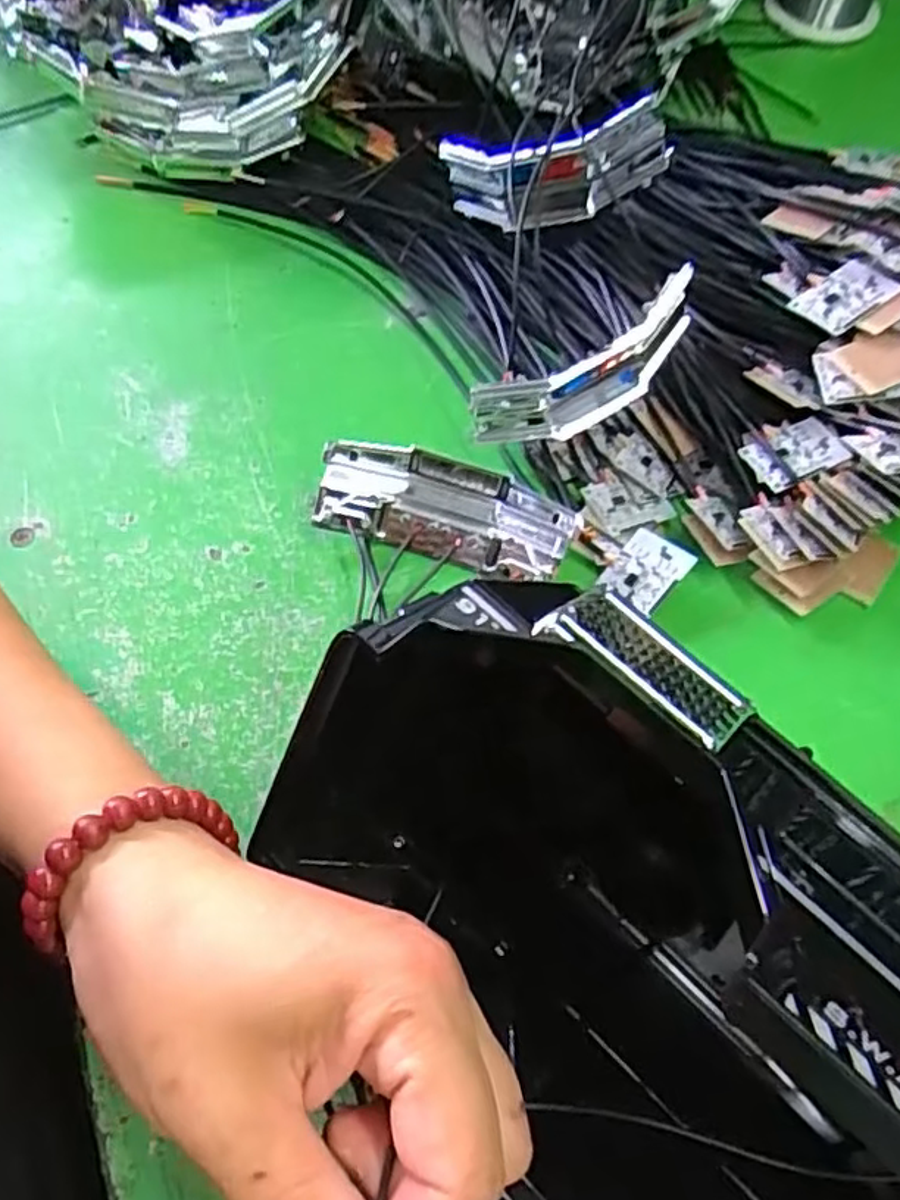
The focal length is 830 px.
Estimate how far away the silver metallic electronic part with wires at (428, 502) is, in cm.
32.2
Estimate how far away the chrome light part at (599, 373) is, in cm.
32.2
